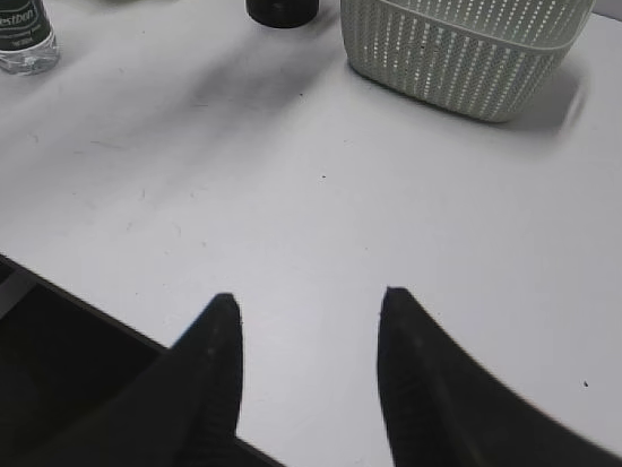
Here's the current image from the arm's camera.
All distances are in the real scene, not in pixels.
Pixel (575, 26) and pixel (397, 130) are 17.4 cm apart.
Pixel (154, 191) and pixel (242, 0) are 28.0 cm apart.
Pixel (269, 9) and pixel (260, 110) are 13.7 cm apart.
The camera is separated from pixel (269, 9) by 56.4 cm.
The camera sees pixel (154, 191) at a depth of 43.4 cm.
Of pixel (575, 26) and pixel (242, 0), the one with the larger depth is pixel (242, 0).
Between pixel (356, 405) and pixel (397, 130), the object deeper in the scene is pixel (397, 130).
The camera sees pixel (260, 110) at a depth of 49.5 cm.
